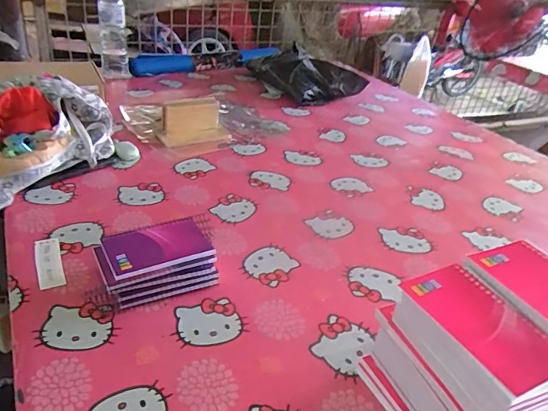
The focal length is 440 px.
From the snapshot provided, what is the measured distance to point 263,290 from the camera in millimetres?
601

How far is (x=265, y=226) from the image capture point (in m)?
0.73

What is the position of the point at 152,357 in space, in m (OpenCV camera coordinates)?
(-0.136, 0.170, 0.484)

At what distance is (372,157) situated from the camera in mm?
1017

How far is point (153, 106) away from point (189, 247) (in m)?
0.69

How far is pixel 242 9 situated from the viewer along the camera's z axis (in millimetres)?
1595

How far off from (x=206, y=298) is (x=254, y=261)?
0.342ft

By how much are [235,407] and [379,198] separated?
0.52m

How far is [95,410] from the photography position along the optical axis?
1.392 feet

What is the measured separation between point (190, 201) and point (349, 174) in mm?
351

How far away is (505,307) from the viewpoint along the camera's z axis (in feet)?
1.38

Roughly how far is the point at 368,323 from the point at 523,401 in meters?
0.23

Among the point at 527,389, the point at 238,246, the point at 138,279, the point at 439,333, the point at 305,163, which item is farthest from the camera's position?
the point at 305,163

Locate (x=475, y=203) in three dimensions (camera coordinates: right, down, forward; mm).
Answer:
(391, -4, 890)

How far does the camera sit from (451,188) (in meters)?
0.94

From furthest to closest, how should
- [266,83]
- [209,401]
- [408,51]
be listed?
[408,51] > [266,83] > [209,401]

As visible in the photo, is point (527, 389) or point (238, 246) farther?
point (238, 246)

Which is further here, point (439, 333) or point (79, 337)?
point (79, 337)

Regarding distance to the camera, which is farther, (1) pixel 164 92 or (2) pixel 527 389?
(1) pixel 164 92

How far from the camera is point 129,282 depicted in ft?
1.71

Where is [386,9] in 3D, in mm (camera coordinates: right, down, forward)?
(513, -897, 2060)

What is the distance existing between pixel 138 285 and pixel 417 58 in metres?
1.75

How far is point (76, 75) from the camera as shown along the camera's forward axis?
104.5cm
